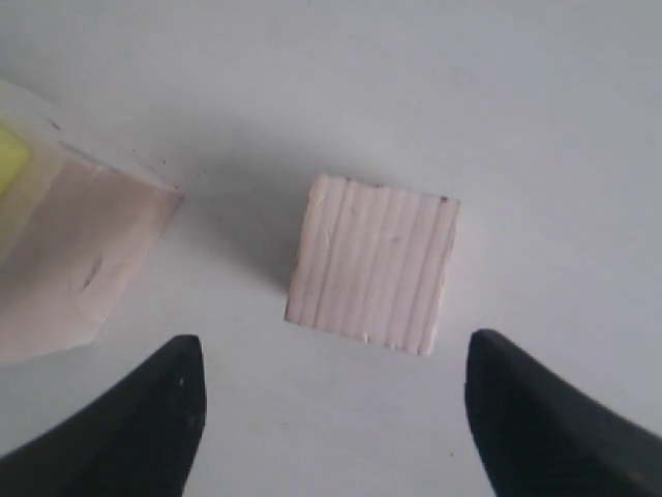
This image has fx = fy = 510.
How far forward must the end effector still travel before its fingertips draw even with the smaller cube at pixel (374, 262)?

Estimated 4.6 cm.

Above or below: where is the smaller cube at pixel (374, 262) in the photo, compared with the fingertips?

The smaller cube at pixel (374, 262) appears above the fingertips in the photo.

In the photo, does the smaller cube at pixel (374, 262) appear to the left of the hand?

no

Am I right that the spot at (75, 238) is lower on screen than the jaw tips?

No.

